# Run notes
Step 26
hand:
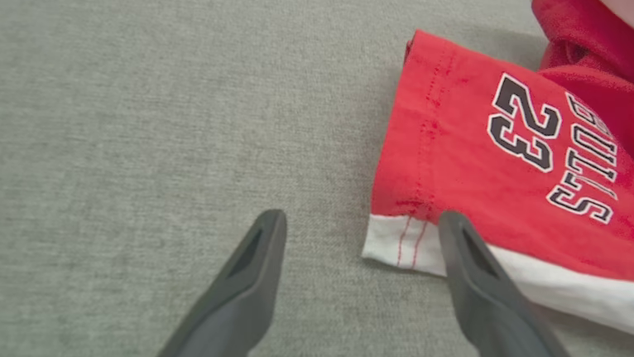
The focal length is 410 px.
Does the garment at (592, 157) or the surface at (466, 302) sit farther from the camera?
The garment at (592, 157)

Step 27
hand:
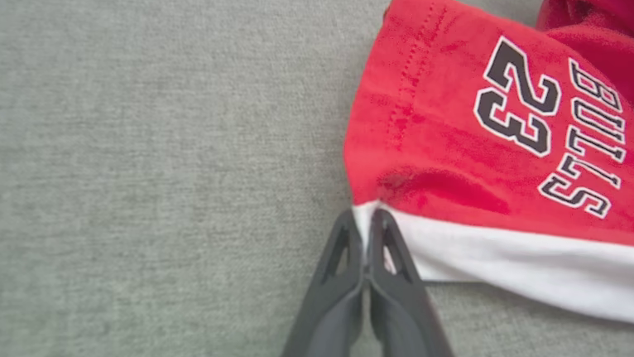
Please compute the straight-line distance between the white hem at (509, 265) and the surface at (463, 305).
Around 1.7 cm

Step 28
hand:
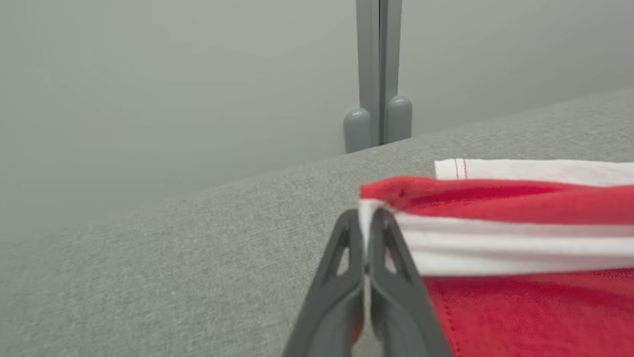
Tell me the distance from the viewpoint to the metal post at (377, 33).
Around 51.1 cm

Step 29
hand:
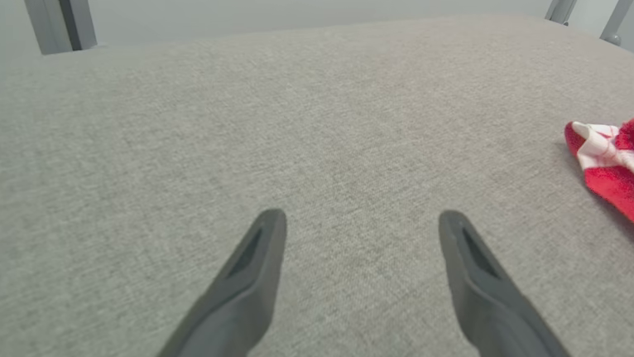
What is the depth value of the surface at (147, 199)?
Around 16.3 cm

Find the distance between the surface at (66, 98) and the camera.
Around 22.1 cm

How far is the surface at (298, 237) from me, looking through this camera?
Around 15.1 cm

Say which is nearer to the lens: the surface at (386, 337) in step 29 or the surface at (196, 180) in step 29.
The surface at (386, 337) in step 29

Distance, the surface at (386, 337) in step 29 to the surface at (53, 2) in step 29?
Around 57.0 cm

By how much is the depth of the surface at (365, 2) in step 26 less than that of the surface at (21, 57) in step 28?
19.7 cm

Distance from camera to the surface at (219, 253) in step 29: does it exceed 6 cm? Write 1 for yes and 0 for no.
1

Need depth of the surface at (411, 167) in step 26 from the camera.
Around 12.4 cm

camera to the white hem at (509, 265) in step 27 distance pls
Around 10.6 cm

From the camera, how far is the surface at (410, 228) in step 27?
Around 10.7 cm

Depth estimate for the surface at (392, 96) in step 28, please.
Around 56.7 cm

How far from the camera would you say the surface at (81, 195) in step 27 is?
Around 11.3 cm

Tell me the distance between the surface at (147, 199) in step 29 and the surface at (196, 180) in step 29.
Around 1.9 cm

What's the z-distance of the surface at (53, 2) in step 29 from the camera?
Around 51.3 cm

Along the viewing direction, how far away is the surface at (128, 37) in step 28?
Around 46.1 cm

